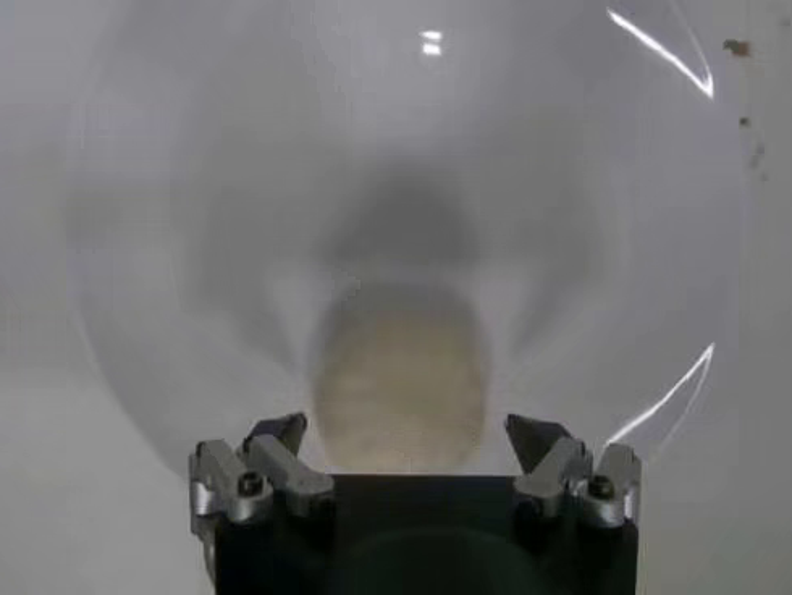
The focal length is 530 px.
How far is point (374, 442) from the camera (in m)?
0.260
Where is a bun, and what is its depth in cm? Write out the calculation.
Location: (398, 380)
Edges: (315, 375), (485, 375)
Span in the image = 485 − 315 = 170 px
Actual span ≈ 8.4 cm
Depth = focal length × actual span ÷ span in the image = 530 × 8.4 ÷ 170 = 26.2 cm
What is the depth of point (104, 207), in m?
0.239
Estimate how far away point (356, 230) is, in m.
0.257
